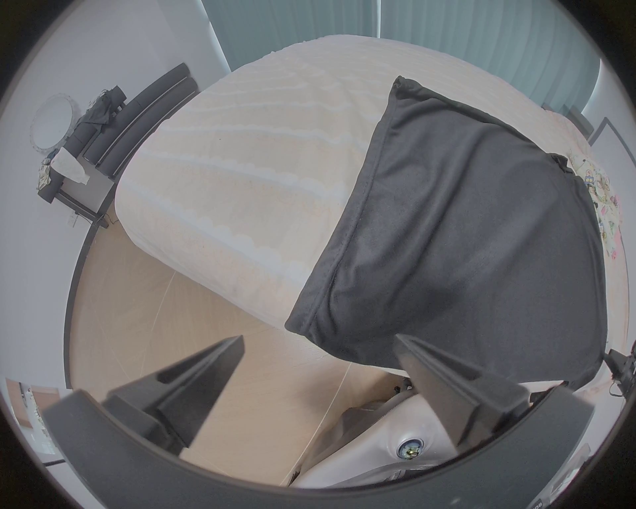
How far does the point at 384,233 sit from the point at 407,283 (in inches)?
1.67

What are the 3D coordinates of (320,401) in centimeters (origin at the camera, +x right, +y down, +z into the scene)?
(1.2, 49.4, 46.7)

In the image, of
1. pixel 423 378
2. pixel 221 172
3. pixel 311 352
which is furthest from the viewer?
pixel 311 352

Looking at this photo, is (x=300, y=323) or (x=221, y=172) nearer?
(x=300, y=323)

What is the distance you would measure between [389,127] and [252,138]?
0.175 m

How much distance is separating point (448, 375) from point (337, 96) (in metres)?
0.339

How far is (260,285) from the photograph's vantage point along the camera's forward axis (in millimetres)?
135

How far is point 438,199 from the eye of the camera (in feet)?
0.440

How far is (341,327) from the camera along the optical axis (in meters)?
0.118

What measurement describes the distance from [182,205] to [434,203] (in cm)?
26.9

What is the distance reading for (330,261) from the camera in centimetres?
12.7

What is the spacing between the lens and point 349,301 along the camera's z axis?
11.8 cm

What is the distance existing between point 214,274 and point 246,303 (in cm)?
4.3

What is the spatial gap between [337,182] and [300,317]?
12.1 cm

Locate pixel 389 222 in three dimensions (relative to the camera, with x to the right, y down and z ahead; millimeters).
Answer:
(58, -26, 132)

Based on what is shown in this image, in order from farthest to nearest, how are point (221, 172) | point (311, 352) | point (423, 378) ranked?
point (311, 352) → point (221, 172) → point (423, 378)

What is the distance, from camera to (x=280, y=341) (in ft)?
1.688

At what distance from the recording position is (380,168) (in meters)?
0.152

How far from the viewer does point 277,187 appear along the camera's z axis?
6.19 inches

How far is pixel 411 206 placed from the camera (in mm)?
135

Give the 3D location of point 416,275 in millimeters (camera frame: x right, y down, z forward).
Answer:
(73, 15, 116)

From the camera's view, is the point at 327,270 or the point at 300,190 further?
the point at 300,190

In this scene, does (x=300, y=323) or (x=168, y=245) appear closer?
(x=300, y=323)
